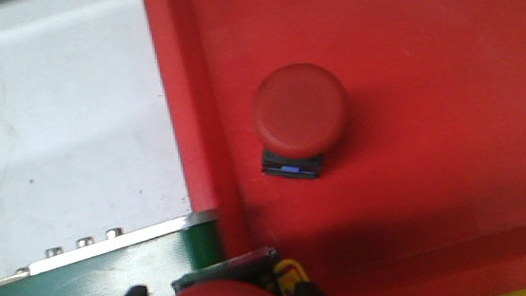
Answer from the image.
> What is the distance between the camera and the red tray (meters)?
The range from the camera to the red tray is 0.244 m.
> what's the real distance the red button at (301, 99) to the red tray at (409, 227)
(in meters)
A straight line from the red button at (301, 99) to the red tray at (409, 227) would be 0.104 m long.
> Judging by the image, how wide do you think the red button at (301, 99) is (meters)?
The red button at (301, 99) measures 0.037 m across.
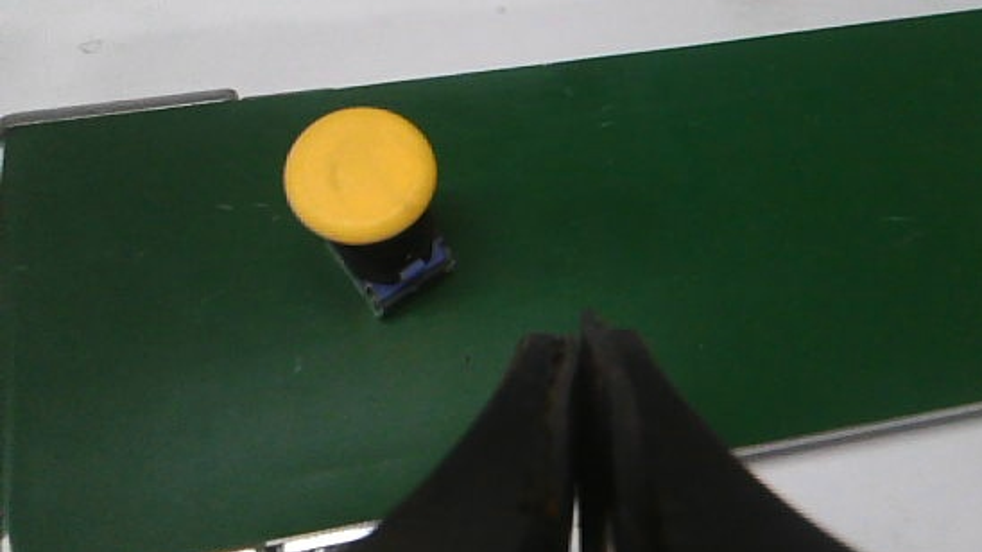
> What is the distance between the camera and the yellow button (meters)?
The range from the camera to the yellow button is 0.218 m.
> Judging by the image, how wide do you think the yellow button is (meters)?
The yellow button measures 0.037 m across.
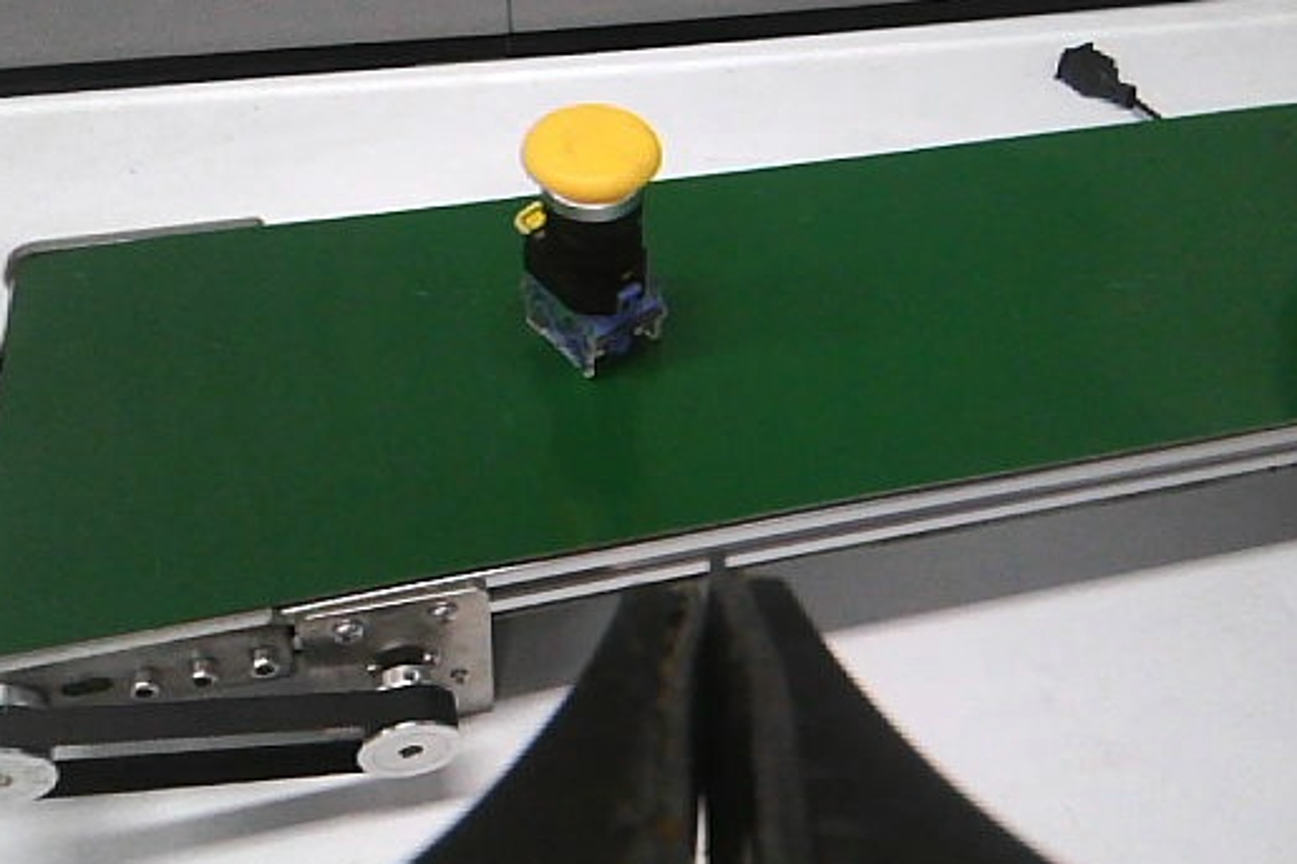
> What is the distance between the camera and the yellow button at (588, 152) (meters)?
The range from the camera to the yellow button at (588, 152) is 0.318 m.
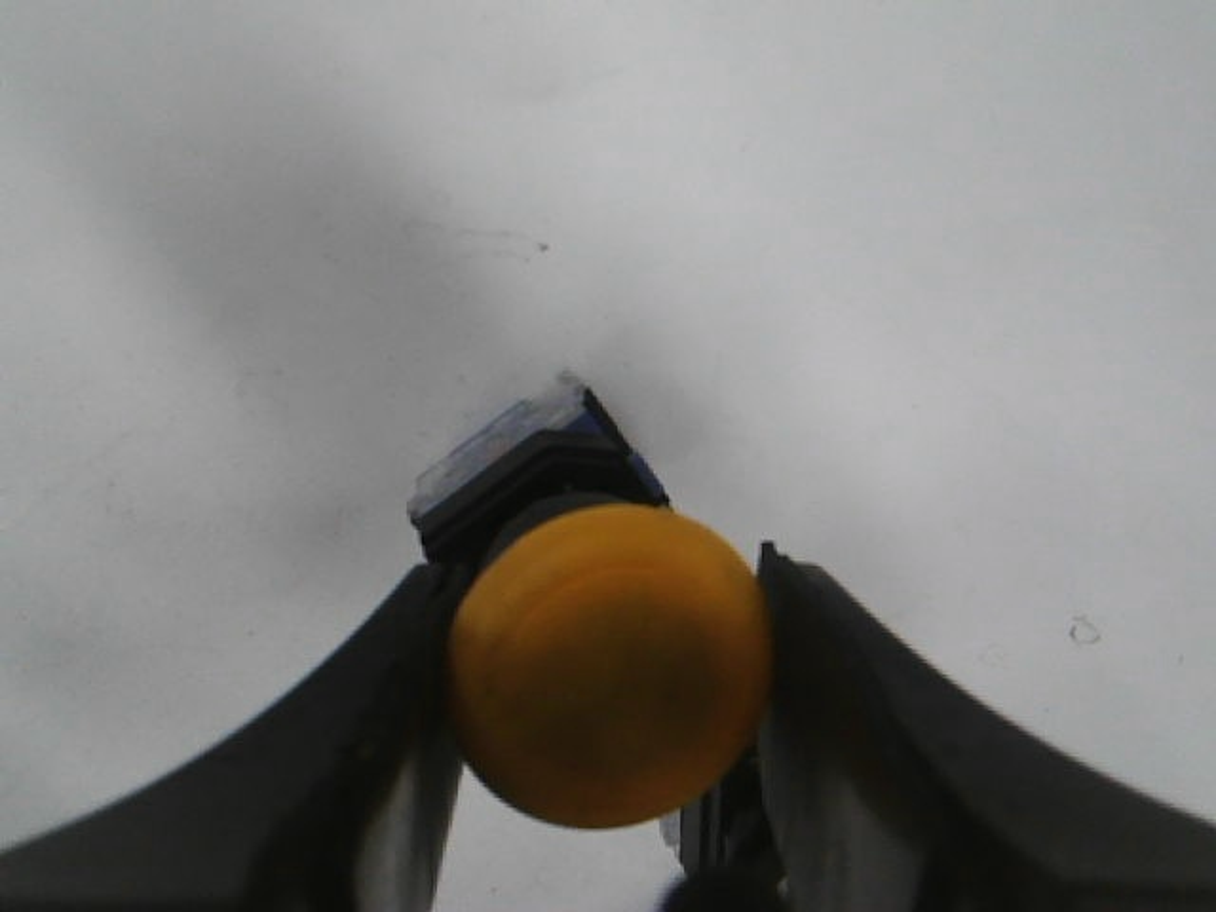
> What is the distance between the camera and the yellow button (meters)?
The range from the camera to the yellow button is 0.102 m.
